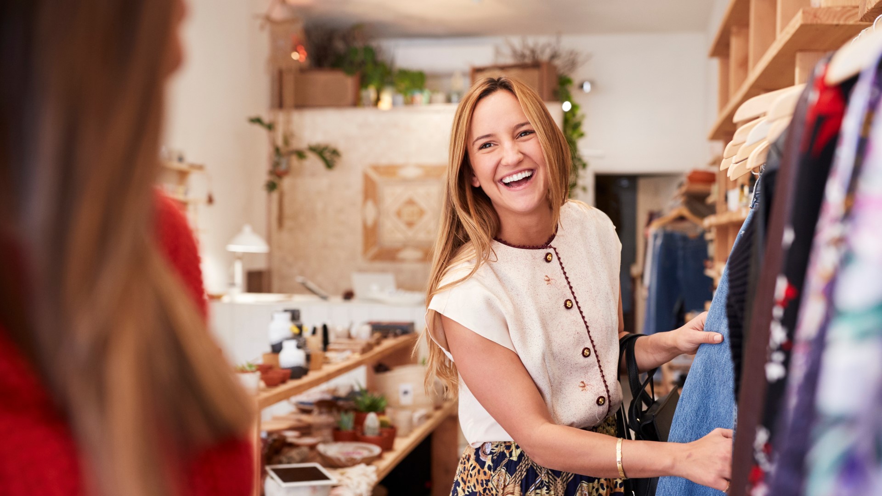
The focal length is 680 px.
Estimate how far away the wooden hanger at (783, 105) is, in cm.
68.9
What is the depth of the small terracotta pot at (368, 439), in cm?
317.2
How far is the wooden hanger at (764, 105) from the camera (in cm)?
79.8
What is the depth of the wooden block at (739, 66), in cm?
331.6
